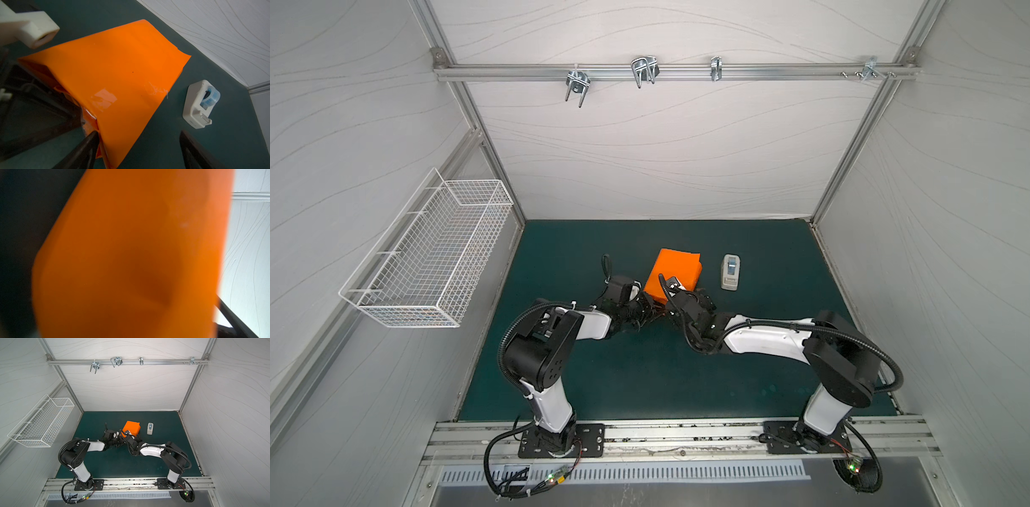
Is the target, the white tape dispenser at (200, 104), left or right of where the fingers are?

right

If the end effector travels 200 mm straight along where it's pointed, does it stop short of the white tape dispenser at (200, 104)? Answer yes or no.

no

